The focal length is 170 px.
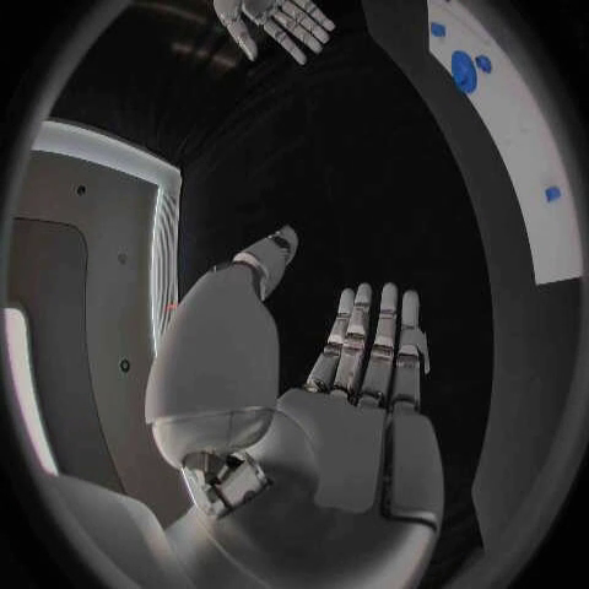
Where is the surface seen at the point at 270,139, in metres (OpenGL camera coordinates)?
(-0.147, 0.669, -0.741)

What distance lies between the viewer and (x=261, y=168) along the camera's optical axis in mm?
758

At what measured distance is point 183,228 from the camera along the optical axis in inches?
45.43

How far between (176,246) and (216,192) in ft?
1.946

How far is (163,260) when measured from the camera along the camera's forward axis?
1069mm

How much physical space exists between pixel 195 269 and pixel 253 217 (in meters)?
0.546

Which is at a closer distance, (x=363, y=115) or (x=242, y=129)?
(x=363, y=115)

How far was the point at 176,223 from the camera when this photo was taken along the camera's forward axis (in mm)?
1192

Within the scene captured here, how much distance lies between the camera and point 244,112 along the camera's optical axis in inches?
34.12

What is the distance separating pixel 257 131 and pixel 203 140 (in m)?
0.708

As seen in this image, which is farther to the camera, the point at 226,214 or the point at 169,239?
the point at 169,239

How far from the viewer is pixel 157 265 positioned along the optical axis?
3.356 ft

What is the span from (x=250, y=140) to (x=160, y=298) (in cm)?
110.1

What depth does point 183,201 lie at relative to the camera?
1.210m

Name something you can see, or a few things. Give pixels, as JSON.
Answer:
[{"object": "round blue gear", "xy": [463, 71]}]

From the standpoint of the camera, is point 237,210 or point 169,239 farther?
point 169,239

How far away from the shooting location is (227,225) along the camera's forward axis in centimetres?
85.7

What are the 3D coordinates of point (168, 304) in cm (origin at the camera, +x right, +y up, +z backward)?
(-100.2, -6.0, -106.7)
